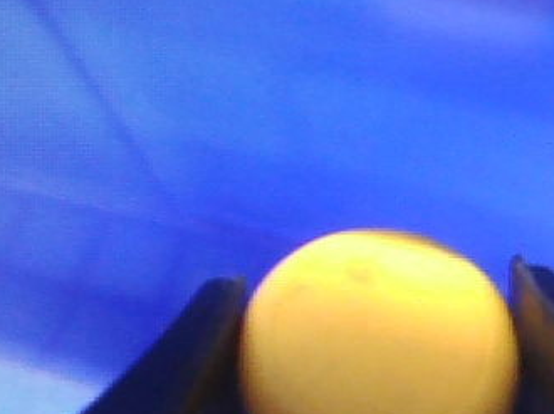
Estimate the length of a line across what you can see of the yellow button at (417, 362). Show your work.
Physical size ≈ 3.1 cm
Endpoints: (240, 362), (517, 362)
Size in the image = 517 - 240 = 277 px
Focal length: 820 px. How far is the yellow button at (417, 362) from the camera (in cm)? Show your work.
Distance from the camera = focal length × physical size / size in the image = 820 × 3.1 / 277 = 9.2 cm
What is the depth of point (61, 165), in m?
0.199
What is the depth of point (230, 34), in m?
0.123
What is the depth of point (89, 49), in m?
0.139
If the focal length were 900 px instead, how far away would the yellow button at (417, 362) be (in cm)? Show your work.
Distance from the camera = focal length × physical size / size in the image = 900 × 3.1 / 277 = 10.1 cm
